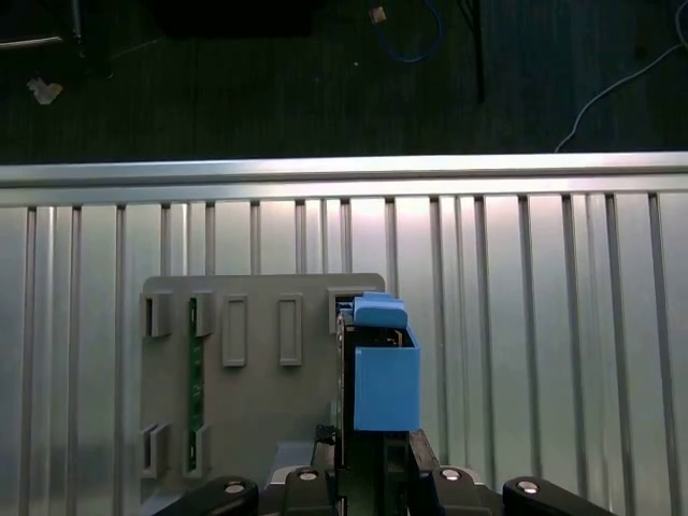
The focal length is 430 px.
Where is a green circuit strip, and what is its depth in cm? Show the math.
Pixel: (195, 341)
Edges: (194, 469), (196, 300)
Apparent size = √((196 - 194)² + (469 - 300)²) = 169 px
Physical size ≈ 13.5 cm
Depth = focal length · physical size / apparent size = 430 · 13.5 / 169 = 34.3 cm
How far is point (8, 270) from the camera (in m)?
0.37
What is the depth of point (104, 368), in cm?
36.4
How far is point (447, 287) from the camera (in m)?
0.37
